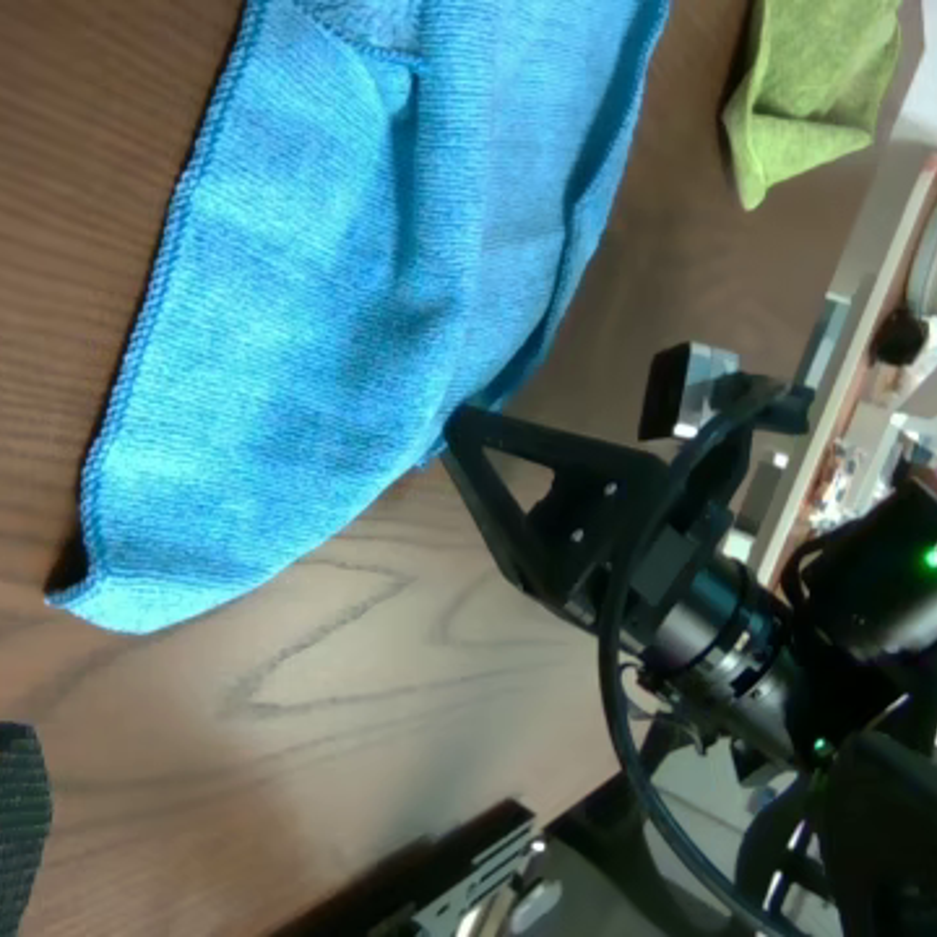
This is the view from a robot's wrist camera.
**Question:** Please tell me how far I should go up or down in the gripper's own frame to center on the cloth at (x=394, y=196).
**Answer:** up: 31 millimeters

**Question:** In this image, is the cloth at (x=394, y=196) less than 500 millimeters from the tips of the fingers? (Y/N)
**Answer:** Y

